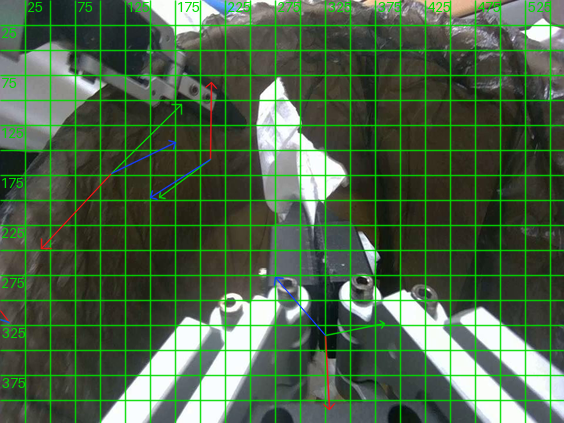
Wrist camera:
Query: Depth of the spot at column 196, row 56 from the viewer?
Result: 26.0cm.
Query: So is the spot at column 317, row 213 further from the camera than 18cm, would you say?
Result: No.
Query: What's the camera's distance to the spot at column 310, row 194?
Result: 13.8cm.
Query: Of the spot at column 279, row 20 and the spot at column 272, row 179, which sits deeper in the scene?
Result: The spot at column 279, row 20.
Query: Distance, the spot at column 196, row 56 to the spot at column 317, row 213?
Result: 19.3cm.
